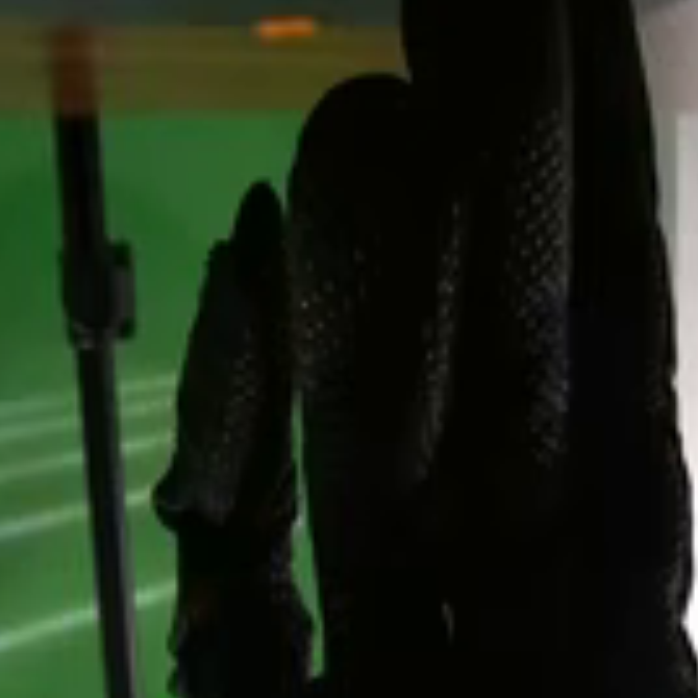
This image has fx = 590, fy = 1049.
The depth of point [13, 252] is 109.8 centimetres.
Of point [111, 601] and point [23, 184], the one nearer the lens is point [111, 601].
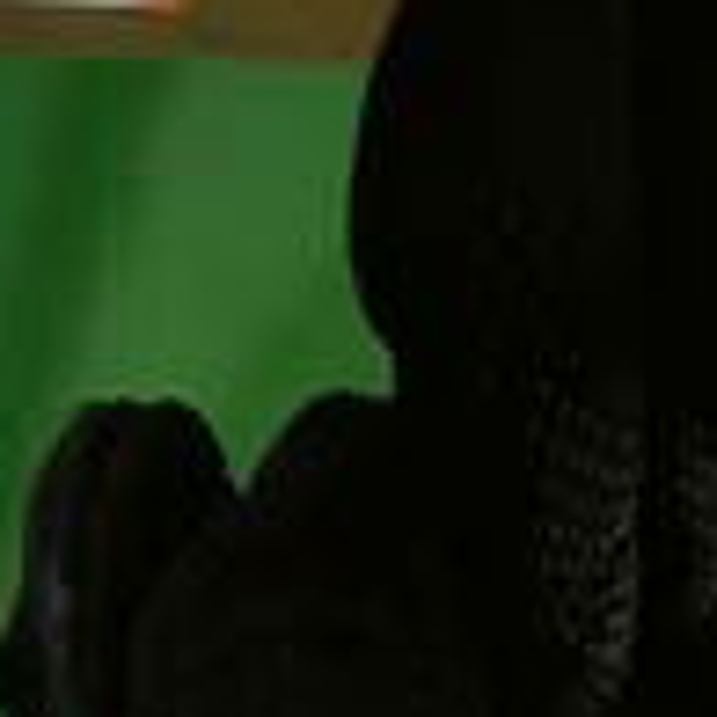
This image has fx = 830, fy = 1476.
The depth of point [164, 376] is 129.2 centimetres.
Of point [332, 179] and point [223, 18], the one nearer the lens is point [223, 18].
